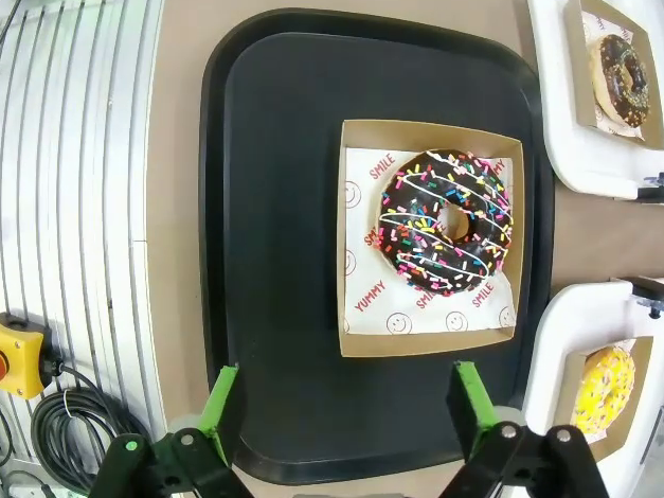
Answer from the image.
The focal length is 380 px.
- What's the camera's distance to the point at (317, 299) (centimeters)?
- 25.7 centimeters
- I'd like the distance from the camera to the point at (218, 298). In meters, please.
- 0.240 meters
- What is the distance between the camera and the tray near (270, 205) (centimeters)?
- 24.6 centimeters
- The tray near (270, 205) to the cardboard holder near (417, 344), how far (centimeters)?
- 13.6 centimeters
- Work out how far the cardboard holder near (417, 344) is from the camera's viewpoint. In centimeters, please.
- 24.8 centimeters
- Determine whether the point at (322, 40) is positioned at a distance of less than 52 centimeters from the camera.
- yes
